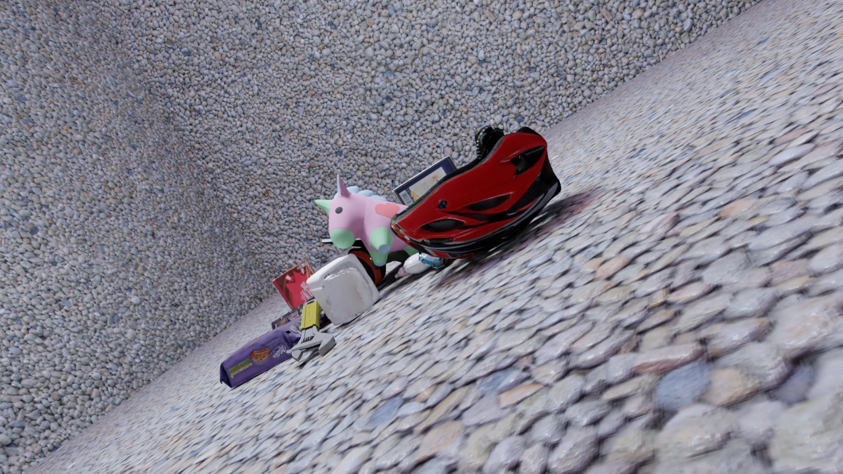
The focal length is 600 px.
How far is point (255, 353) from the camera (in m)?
1.138
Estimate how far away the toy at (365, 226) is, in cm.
115.4
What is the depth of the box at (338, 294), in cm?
107.9
